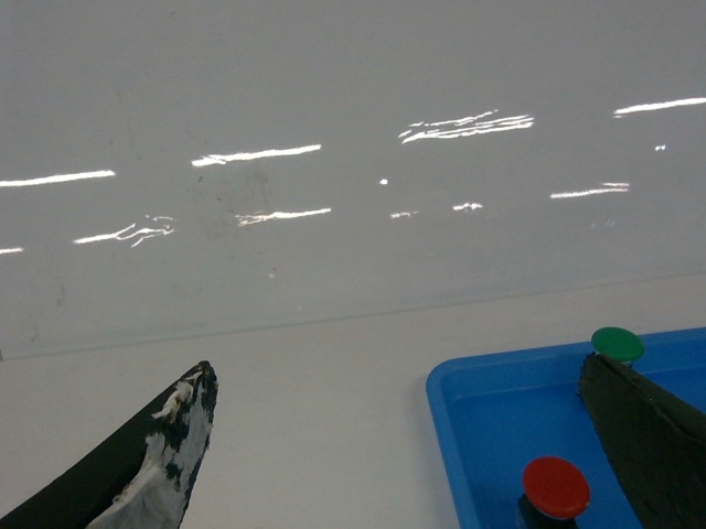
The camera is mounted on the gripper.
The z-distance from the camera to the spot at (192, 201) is 52.9 cm.
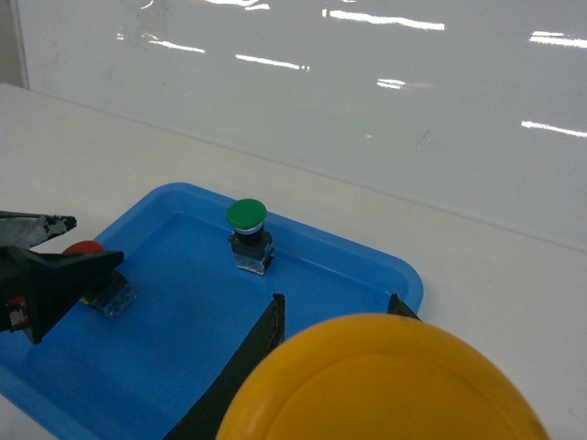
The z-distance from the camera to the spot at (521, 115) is 38.9 cm.
